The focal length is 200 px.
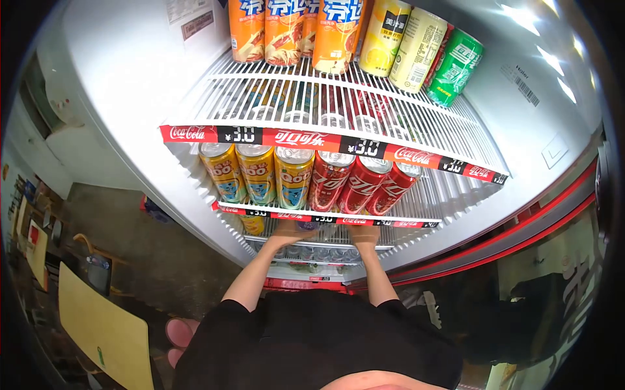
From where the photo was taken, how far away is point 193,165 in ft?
0.865

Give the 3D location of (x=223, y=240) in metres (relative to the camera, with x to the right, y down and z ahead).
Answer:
(-0.208, 0.123, 0.467)

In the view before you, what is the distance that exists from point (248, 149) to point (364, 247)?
0.429m

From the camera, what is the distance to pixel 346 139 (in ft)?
0.629

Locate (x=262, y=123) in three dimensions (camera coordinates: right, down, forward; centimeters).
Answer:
(-4.1, -6.4, 17.6)

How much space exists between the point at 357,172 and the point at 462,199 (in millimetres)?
264

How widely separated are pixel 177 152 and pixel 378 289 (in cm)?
54.7

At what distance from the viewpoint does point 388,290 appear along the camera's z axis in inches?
18.43

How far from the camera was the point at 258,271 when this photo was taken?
0.443 m

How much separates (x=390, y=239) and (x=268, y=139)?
0.575 meters

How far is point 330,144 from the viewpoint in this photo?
0.635 ft

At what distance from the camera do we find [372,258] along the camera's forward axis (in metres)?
0.526

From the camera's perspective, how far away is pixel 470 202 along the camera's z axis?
30.5cm

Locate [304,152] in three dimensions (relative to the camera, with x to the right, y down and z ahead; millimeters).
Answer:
(-3, -53, 263)

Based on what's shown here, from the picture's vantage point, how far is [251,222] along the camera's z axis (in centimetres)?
50.9

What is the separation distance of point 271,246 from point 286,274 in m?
0.729

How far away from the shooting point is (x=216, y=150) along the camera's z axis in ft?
0.844

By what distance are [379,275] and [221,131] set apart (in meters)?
0.521
